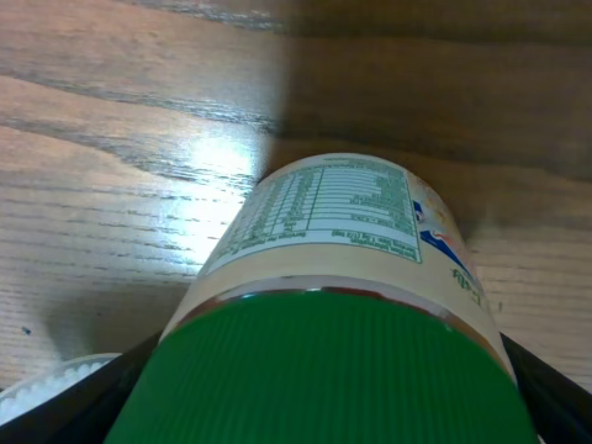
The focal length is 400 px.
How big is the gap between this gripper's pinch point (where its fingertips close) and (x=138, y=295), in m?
0.083

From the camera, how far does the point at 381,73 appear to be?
98 millimetres

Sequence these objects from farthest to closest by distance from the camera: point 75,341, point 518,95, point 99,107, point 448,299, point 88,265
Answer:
point 75,341 > point 88,265 > point 99,107 > point 518,95 > point 448,299

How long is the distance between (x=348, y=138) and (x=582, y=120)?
2.34 inches

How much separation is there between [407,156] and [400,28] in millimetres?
32

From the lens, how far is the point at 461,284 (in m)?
0.074

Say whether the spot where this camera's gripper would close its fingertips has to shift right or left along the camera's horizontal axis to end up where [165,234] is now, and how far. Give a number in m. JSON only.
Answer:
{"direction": "left", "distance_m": 0.049}

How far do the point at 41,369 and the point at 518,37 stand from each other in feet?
0.696

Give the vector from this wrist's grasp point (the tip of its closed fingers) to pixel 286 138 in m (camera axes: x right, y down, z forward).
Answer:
(-0.009, -0.057, 0.016)

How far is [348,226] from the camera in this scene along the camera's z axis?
0.075m

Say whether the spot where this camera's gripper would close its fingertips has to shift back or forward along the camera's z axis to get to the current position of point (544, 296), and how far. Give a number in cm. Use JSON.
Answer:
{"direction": "forward", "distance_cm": 2.6}

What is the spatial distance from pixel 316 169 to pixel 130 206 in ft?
0.213

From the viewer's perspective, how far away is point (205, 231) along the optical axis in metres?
0.130

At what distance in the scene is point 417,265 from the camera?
70 mm

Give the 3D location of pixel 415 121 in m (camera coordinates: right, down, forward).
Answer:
(0.031, -0.026, 0.102)

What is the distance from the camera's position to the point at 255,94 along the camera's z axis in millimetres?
106

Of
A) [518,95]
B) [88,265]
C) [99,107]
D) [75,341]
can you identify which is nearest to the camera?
[518,95]

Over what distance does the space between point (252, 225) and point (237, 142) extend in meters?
0.036

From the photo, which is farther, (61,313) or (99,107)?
(61,313)

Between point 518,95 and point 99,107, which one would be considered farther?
point 99,107

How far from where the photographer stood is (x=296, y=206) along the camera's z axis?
8.5 cm

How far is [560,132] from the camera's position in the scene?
0.097 m

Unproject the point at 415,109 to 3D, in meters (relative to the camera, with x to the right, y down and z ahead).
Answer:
(0.031, -0.029, 0.101)

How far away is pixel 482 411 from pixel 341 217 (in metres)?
0.040

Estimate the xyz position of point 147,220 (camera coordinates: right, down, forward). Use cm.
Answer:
(-4.7, -0.1, 13.1)

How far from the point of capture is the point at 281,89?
104 mm

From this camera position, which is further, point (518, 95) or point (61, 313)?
point (61, 313)
